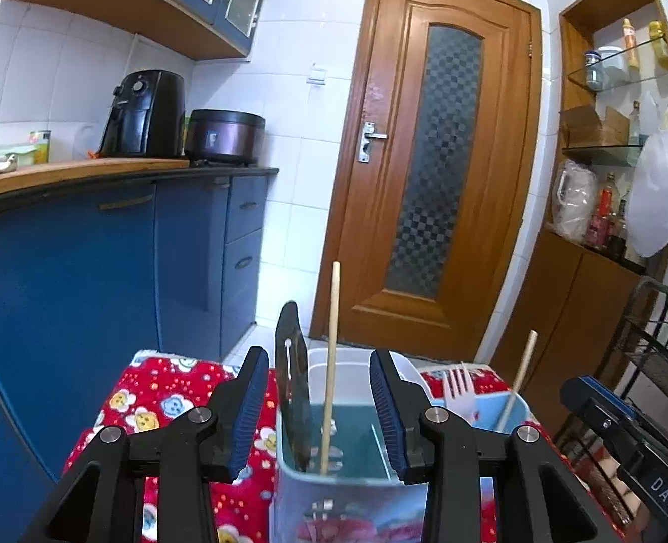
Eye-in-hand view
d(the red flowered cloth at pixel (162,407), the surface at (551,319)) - 116 cm.
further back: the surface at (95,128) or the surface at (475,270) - The surface at (475,270).
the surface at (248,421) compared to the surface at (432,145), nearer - The surface at (248,421).
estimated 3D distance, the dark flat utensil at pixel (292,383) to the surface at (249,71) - 146 cm.
